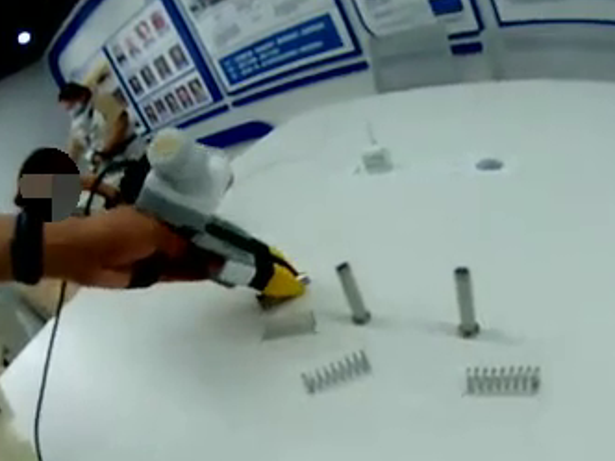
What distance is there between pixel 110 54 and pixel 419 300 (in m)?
3.91

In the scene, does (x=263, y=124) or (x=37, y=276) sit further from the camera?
(x=263, y=124)

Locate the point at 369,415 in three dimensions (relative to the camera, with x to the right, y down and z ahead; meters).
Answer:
(0.043, 0.123, 0.238)

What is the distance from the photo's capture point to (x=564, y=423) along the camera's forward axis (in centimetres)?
17.7

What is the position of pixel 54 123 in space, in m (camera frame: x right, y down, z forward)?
(-2.973, -1.476, 3.889)

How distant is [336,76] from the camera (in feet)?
7.80

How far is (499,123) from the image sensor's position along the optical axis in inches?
24.74

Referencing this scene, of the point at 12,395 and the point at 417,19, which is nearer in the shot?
the point at 12,395

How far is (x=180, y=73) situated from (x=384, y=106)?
2539 mm

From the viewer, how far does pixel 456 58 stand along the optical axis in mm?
1914

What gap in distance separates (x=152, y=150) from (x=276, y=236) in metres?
0.26

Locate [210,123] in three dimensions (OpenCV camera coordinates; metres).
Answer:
(-0.801, -0.939, 3.162)

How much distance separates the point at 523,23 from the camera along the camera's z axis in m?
1.58

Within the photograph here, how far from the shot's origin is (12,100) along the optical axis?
3.44m

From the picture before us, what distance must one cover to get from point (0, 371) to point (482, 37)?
372.2cm

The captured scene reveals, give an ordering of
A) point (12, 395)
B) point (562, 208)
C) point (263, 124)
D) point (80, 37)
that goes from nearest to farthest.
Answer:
1. point (562, 208)
2. point (12, 395)
3. point (263, 124)
4. point (80, 37)

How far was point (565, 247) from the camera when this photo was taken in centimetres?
30.8

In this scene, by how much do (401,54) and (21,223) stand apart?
1977mm

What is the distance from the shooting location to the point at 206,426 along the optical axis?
27.8cm

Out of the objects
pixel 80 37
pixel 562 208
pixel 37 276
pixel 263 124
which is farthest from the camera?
pixel 80 37

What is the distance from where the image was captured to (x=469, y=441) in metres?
0.20

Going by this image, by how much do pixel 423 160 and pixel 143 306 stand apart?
0.47 meters

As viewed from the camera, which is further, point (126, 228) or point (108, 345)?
point (108, 345)
